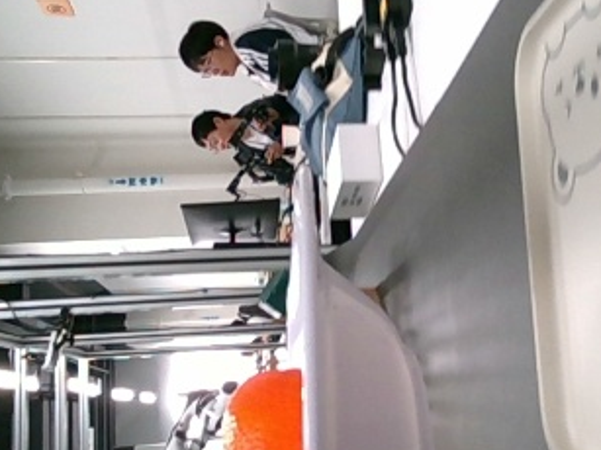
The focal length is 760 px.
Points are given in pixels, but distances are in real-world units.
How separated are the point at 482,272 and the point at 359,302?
1.421 ft

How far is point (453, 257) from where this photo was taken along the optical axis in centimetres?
68.9

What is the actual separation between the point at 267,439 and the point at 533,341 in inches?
12.20

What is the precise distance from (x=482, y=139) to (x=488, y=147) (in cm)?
1.9

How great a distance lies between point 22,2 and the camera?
3.850m

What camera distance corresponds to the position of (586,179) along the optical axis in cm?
40.0

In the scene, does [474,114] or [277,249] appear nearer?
[474,114]

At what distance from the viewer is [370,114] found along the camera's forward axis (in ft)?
3.830

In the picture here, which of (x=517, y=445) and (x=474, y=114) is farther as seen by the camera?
(x=474, y=114)

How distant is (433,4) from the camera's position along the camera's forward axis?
78.2cm

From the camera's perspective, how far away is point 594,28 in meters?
0.387

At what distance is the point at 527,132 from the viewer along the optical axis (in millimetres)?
471

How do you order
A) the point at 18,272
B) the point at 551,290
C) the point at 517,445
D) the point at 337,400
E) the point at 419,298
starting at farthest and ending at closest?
the point at 18,272 → the point at 419,298 → the point at 517,445 → the point at 551,290 → the point at 337,400

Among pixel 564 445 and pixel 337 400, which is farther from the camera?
pixel 564 445

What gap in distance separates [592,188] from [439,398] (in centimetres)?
40.9

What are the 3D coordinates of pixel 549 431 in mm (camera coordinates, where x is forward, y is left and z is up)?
(417, -142, -118)

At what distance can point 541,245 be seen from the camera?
0.452m

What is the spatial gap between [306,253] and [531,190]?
0.314 m

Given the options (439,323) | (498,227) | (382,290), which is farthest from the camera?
(382,290)

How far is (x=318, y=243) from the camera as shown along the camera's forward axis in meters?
0.189

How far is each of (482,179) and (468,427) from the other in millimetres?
219

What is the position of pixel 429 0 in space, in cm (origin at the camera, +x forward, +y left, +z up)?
(80.1, -13.7, 23.6)

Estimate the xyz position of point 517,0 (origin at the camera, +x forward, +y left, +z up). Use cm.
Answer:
(51.2, -14.8, 15.2)
